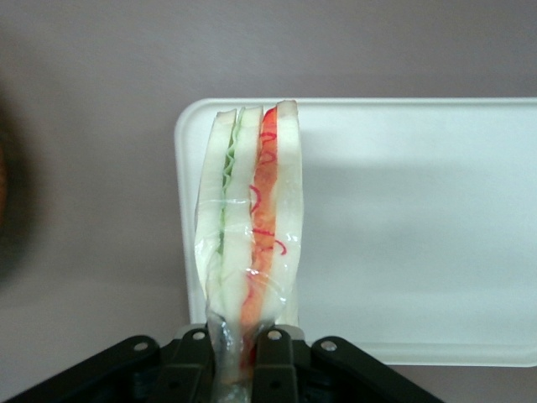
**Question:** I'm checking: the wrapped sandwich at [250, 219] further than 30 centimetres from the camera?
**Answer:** No

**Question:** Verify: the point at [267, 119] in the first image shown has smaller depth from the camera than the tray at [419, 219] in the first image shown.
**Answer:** Yes

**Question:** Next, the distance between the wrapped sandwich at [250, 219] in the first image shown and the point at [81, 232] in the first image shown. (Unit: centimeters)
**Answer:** 25.0 centimetres

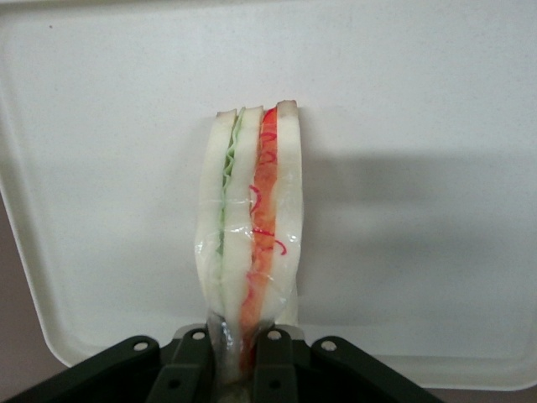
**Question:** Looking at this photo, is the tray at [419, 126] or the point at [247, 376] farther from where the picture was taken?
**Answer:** The tray at [419, 126]

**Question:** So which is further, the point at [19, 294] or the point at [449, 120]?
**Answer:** The point at [19, 294]

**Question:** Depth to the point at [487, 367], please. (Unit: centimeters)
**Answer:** 23.9 centimetres

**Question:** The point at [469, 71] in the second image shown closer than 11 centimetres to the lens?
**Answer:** No

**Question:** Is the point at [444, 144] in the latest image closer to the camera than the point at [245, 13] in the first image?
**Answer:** Yes

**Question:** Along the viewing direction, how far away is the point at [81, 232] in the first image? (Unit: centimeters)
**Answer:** 32.1 centimetres

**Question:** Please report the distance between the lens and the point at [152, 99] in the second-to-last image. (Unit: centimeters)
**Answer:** 28.5 centimetres

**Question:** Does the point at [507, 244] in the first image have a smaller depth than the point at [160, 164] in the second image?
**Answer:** No

